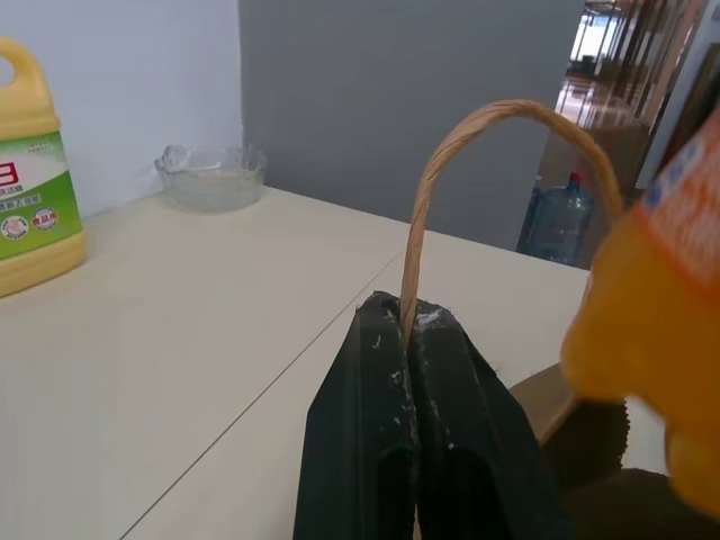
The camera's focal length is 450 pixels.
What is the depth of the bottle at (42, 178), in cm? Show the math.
Physical size ≈ 20.4 cm
Edges: (42, 73), (42, 280)
Size in the image = 280 - 73 = 207 px
Depth = focal length × physical size / size in the image = 450 × 20.4 / 207 = 44.3 cm
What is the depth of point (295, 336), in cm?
41.9
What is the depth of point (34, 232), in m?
0.435
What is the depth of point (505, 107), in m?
0.085
